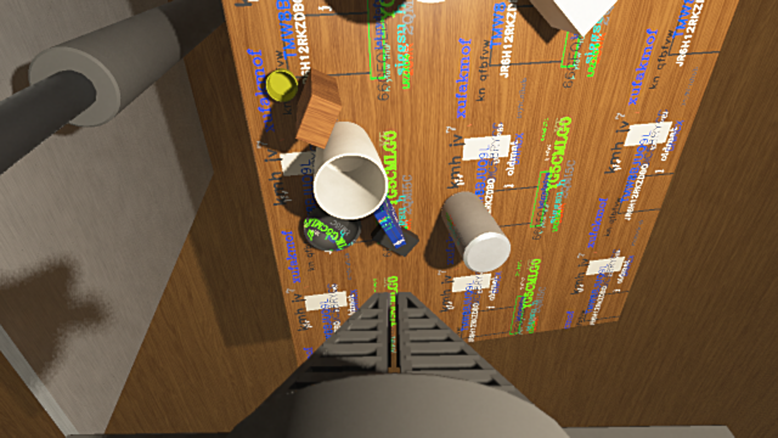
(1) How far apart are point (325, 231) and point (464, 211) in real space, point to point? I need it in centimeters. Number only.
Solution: 21.2
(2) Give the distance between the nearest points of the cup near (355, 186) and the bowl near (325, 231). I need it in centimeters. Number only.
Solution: 3.7
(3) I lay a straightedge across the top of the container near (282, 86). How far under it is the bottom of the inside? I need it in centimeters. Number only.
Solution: 1.9
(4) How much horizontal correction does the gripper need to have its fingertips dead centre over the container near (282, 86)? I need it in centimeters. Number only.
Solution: 7.7
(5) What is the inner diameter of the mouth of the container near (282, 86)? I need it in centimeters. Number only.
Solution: 3.5
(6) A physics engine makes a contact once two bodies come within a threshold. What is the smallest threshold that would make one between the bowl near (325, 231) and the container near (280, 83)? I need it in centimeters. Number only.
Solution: 15.2
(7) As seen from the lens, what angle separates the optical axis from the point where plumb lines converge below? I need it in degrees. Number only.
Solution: 34
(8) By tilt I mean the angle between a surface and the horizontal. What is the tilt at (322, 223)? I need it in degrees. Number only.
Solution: 2
